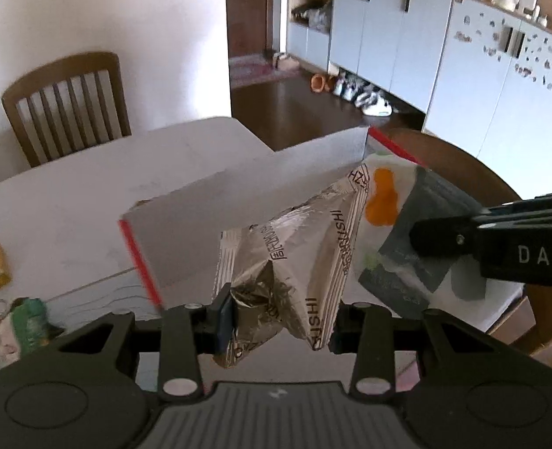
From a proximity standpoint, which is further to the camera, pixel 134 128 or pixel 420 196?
pixel 134 128

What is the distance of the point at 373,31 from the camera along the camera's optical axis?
1.869 meters

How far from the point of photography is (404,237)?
0.158 m

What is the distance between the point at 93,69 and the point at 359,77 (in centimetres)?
189.2

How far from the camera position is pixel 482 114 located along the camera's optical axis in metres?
1.468

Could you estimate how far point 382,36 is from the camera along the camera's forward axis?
1.831 meters

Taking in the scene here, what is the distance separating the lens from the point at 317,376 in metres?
0.269

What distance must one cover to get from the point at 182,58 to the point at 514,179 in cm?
175.3

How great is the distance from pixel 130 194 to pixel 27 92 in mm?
845

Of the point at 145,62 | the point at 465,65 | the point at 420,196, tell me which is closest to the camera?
the point at 420,196

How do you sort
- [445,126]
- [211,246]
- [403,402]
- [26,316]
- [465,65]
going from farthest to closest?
[445,126], [465,65], [211,246], [26,316], [403,402]

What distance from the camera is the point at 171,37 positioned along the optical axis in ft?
3.371

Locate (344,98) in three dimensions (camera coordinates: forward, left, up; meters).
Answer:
(2.284, -0.509, 0.931)

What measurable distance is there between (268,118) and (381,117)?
30.92 inches

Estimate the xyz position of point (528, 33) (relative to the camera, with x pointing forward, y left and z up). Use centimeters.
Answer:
(100.9, -120.7, 89.4)

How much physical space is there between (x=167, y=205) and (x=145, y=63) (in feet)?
3.412

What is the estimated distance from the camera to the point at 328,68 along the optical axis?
96.05 inches

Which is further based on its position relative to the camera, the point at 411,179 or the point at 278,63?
the point at 278,63

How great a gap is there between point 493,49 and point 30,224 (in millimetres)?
1909

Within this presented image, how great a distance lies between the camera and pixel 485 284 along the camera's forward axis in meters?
0.130

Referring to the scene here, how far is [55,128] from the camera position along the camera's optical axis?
3.178ft

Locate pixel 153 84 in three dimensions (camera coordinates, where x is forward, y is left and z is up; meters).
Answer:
(1.119, 0.470, 0.532)
